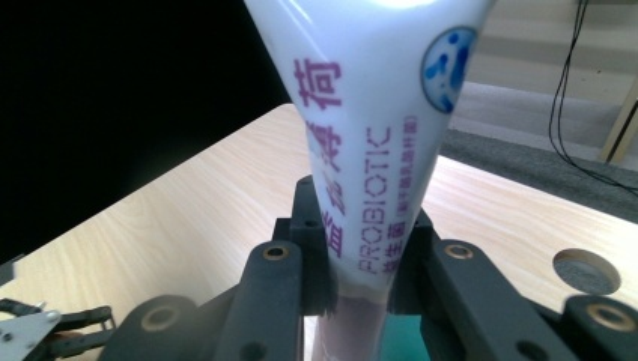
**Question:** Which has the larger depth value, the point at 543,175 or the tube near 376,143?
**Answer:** the point at 543,175

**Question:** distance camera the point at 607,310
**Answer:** 5.8 centimeters

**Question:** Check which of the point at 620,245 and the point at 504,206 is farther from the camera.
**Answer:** the point at 504,206

